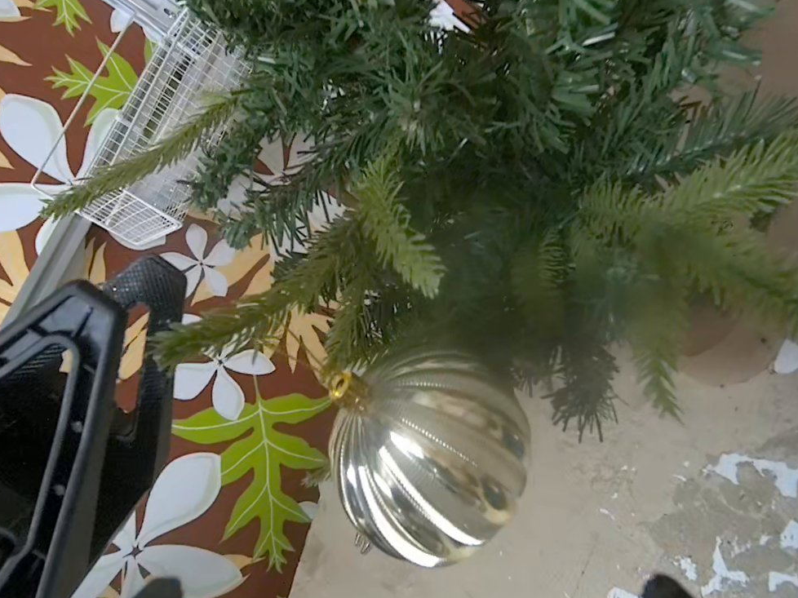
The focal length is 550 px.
How wide is the gold-and-white bauble at pixel (x=428, y=446) from the gripper's point of view?
Answer:
0.068 metres
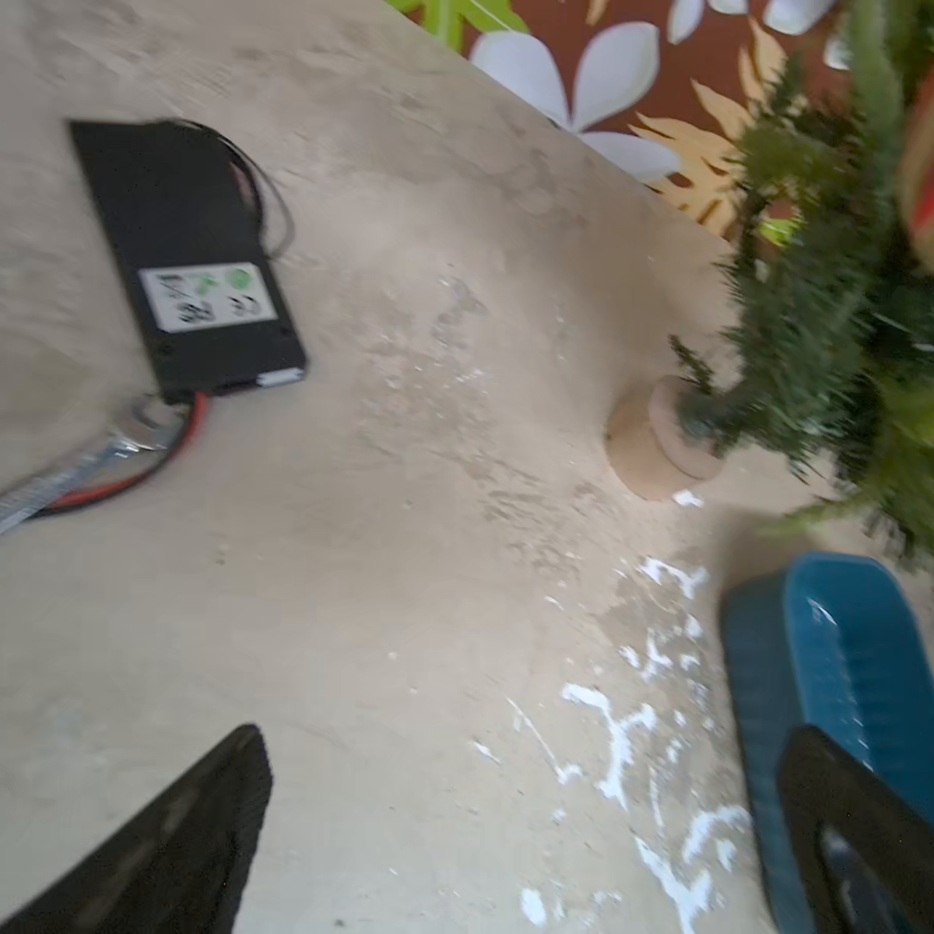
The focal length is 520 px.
How wide is the white label at pixel (x=200, y=296) from the gripper's point of view?
Answer:
0.031 metres
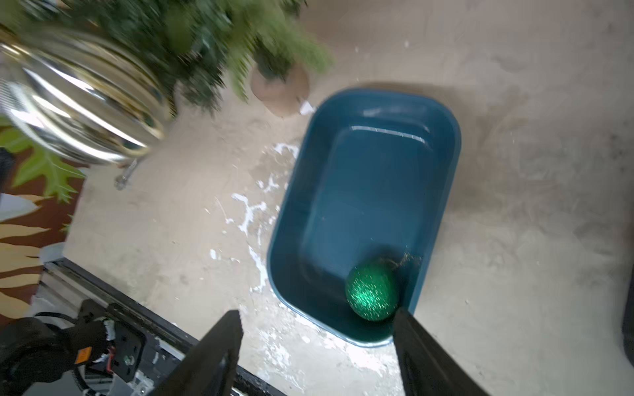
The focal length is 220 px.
How wide is the glittery green bauble at pixel (x=370, y=283) from the gripper's point of view?
Answer:
0.054 metres
